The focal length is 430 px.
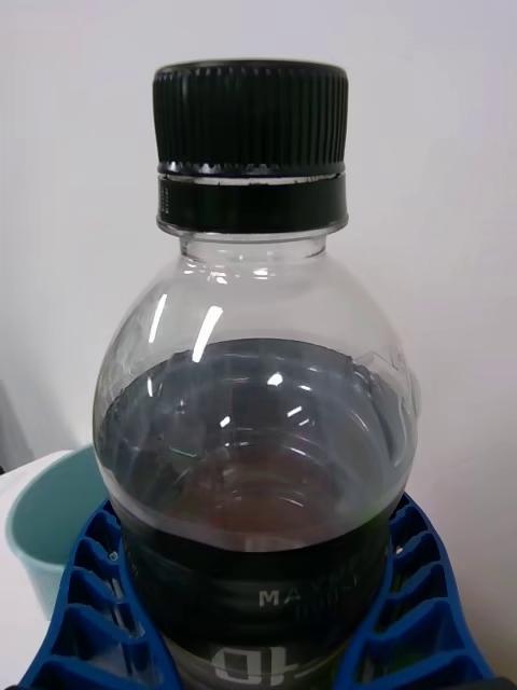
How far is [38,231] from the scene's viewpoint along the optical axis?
1.814 ft

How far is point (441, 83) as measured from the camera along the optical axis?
0.19 metres

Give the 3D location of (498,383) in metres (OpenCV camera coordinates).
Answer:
(0.130, 0.019, 0.224)

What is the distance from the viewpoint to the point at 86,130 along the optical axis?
1.309ft

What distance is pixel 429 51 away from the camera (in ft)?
0.61

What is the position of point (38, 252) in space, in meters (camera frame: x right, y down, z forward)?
(-0.294, -0.130, 0.572)

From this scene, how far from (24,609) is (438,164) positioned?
609 millimetres

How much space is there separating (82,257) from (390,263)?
38.3 cm

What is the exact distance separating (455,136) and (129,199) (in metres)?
0.28

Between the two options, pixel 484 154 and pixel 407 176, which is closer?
pixel 484 154

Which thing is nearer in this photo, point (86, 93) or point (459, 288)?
point (459, 288)

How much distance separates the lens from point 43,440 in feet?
2.84

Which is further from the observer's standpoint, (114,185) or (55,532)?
(114,185)

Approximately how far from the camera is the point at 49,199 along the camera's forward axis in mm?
508

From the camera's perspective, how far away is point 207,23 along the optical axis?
0.26 m

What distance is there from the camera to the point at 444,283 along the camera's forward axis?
22.0cm

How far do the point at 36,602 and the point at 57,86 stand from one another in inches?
22.57

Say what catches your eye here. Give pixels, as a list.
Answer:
- bottle (252,432)
